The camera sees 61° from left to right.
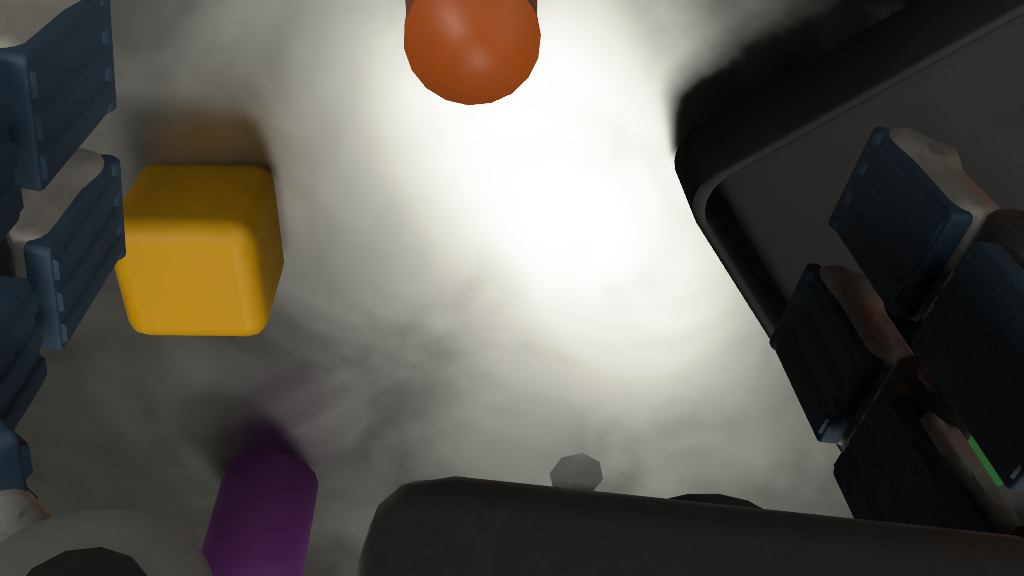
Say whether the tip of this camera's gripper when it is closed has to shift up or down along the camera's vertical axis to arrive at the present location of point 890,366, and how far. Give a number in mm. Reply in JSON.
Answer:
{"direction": "down", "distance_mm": 29}

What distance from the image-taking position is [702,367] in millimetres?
275

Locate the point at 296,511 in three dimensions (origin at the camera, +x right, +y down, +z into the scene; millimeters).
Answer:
(-68, 71, 277)

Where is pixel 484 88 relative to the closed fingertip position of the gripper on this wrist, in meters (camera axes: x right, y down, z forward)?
(-0.001, -0.018, 0.005)

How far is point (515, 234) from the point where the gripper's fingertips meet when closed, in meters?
0.09

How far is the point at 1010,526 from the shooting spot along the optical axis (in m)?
0.12

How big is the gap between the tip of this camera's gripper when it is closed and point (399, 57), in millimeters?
76

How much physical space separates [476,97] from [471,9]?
0.02 metres

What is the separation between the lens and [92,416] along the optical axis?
0.905 ft

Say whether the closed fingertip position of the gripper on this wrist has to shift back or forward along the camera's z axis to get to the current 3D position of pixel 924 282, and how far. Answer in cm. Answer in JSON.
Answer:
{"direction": "back", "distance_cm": 1.9}

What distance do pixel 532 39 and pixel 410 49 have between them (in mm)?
21

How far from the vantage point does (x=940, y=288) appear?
0.436 feet

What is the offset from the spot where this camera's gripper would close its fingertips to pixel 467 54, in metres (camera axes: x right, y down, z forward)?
(-0.004, -0.023, 0.000)

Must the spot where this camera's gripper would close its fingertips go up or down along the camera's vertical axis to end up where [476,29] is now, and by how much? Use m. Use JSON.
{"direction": "up", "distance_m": 0.026}

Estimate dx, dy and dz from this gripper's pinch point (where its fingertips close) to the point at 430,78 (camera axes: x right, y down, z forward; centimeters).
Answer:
(-1.1, -2.0, 0.5)

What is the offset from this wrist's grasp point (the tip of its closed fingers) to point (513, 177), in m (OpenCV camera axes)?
(0.004, -0.012, 0.082)

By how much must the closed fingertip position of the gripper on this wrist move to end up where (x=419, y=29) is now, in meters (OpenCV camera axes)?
(-0.012, -0.027, 0.000)

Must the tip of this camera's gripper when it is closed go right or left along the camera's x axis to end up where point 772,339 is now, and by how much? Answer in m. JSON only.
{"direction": "right", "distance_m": 0.054}

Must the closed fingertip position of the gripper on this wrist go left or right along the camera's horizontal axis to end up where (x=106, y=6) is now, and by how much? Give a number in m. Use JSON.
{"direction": "left", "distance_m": 0.054}

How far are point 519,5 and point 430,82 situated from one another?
0.02 meters
